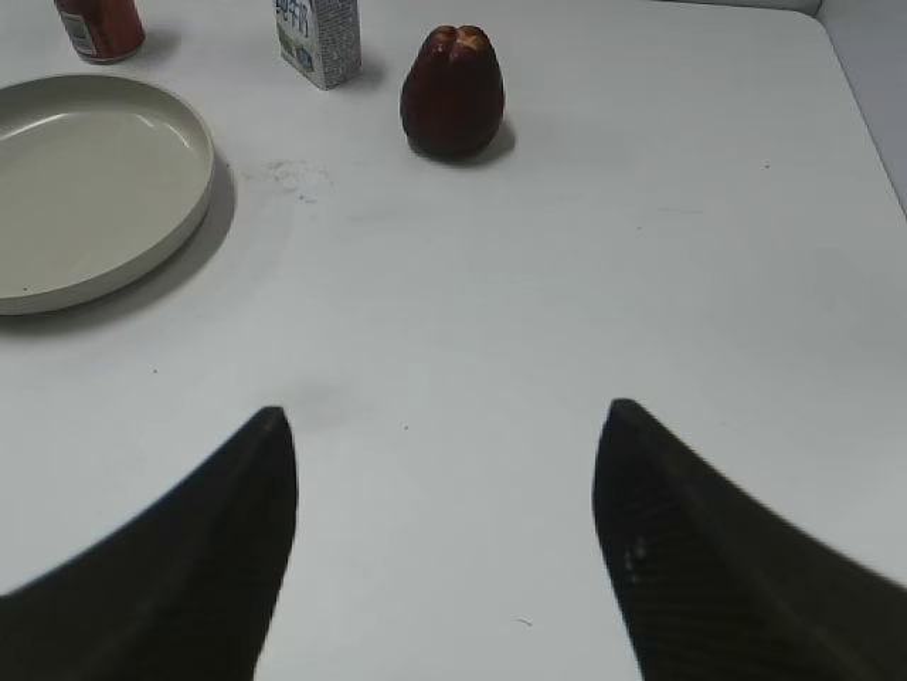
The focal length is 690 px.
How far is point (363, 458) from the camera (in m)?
0.377
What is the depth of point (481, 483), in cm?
36.7
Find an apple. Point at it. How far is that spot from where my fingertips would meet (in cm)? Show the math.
Where the fingertips would meet: at (449, 460), depth ≈ 12.1 cm
Apple: at (451, 100), depth ≈ 46.5 cm
Forward = object depth - fingertip depth = 46.5 - 12.1 = 34.4 cm
Right of the fingertips ≈ -0.2 cm
Down from the fingertips ≈ -16.9 cm
Distance = √(forward² + right² + down²) = √(34.4² + (-0.2)² + (-16.9)²) = 38.3 cm
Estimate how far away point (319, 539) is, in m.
0.352
